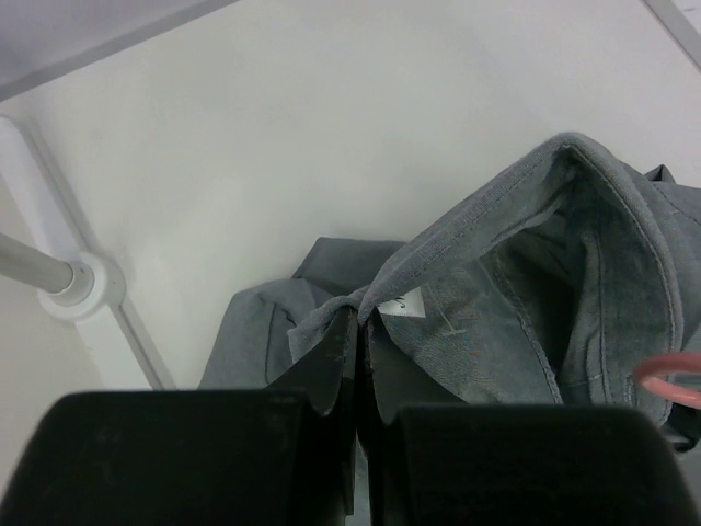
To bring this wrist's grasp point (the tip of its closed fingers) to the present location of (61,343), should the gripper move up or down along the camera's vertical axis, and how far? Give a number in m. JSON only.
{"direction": "down", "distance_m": 0.047}

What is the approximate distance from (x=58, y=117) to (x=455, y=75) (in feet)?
1.275

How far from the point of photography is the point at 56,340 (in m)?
0.352

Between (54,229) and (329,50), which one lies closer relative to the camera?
(54,229)

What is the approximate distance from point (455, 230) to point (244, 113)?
1.098 feet

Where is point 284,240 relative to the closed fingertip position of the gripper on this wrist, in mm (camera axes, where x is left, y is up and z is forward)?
(64, 39, 224)

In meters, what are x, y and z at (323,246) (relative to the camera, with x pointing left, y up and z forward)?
(0.025, 0.014, 0.332)

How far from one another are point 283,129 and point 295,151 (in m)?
0.026

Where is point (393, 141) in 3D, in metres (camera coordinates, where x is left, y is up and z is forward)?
(-0.035, 0.113, 0.397)

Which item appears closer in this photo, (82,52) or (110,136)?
(110,136)

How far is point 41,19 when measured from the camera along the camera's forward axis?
40.5 cm

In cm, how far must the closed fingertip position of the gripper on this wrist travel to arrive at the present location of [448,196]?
25.9

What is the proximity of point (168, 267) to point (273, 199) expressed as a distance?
10.8 cm

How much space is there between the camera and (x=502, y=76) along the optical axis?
16.31 inches

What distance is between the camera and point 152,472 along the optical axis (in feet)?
0.102

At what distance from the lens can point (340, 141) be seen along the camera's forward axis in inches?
15.68

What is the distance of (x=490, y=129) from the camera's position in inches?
15.70

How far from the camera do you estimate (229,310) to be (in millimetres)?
340

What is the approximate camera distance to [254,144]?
1.311 ft

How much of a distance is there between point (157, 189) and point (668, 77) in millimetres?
498

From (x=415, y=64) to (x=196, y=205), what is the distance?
0.825ft

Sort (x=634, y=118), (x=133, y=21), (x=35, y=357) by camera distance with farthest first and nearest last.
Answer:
(x=133, y=21) → (x=634, y=118) → (x=35, y=357)

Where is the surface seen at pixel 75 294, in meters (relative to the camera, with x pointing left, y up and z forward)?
(0.217, -0.023, 0.326)

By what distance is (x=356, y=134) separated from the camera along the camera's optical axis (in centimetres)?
40.0

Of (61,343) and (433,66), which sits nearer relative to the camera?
(61,343)

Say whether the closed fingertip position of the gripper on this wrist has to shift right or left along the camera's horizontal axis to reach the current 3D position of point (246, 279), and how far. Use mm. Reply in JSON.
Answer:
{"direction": "left", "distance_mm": 94}

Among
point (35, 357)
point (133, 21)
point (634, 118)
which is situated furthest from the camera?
point (133, 21)
